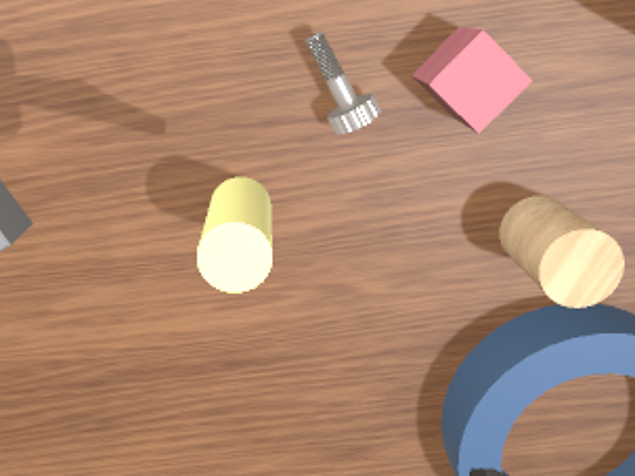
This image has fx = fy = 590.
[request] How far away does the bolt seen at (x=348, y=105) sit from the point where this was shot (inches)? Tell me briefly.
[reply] Maybe 8 inches.
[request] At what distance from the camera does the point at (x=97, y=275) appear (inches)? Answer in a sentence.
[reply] The depth is 10 inches.
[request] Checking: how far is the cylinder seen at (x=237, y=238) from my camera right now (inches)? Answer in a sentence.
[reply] That's 8 inches.
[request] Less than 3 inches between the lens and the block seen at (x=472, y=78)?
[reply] No.
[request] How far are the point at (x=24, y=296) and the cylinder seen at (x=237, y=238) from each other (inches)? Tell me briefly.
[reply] Close to 5 inches.
